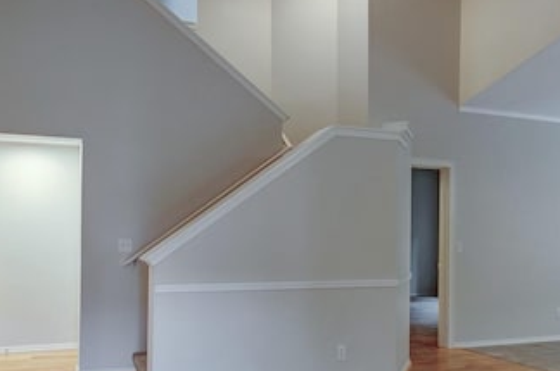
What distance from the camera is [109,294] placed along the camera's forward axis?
4522 mm

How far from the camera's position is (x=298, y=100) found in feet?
20.9

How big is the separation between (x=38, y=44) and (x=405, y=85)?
3779mm

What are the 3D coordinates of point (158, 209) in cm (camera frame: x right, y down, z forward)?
(-116, 24, 477)

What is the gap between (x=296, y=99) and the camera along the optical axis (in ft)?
20.9

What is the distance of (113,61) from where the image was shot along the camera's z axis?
185 inches

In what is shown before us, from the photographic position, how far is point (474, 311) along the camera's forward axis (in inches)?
239

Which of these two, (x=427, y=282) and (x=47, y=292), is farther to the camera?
(x=427, y=282)

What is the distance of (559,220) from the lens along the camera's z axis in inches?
264

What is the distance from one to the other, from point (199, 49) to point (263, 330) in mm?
2770

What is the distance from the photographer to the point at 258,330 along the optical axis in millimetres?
3785

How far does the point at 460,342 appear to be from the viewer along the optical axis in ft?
19.5

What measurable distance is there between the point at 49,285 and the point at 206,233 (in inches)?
103

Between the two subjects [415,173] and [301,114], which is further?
[415,173]

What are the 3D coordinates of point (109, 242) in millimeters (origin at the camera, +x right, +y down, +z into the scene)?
(-1571, 529, 4576)

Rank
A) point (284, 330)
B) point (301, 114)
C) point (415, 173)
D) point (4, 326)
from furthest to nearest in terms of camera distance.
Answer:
point (415, 173) > point (301, 114) > point (4, 326) > point (284, 330)

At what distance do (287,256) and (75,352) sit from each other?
2.85m

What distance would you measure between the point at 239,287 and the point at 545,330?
4617 millimetres

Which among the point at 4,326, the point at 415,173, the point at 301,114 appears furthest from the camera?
the point at 415,173

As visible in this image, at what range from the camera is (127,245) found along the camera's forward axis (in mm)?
4646

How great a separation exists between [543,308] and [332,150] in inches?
163

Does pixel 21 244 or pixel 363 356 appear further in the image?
pixel 21 244

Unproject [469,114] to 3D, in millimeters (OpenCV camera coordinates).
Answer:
(2203, -815, 6275)
